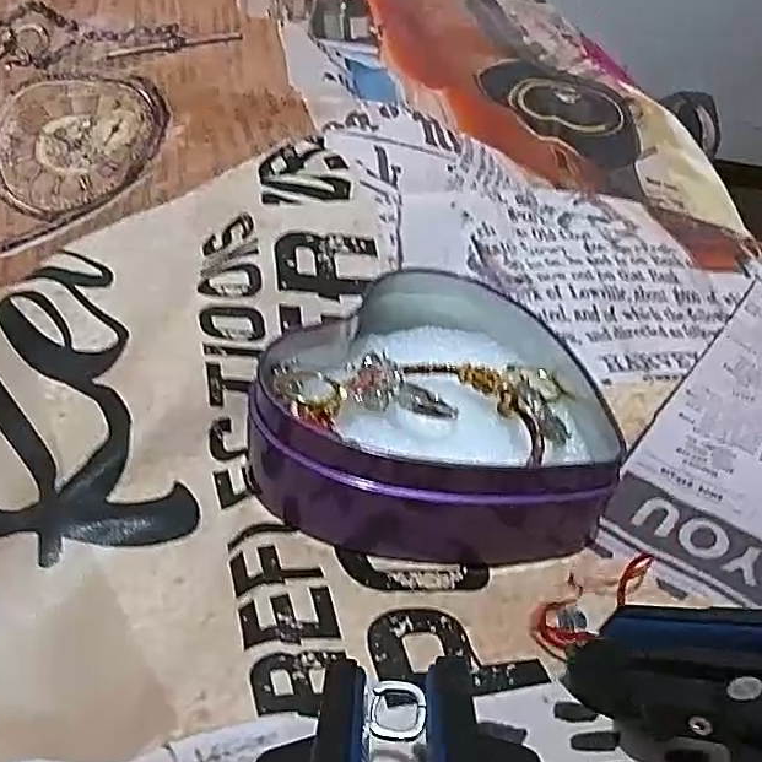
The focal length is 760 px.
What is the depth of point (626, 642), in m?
0.16
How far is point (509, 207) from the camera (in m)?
0.32
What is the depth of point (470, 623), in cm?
18.4
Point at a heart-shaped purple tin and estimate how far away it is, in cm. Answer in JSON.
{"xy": [415, 508], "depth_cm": 18.6}
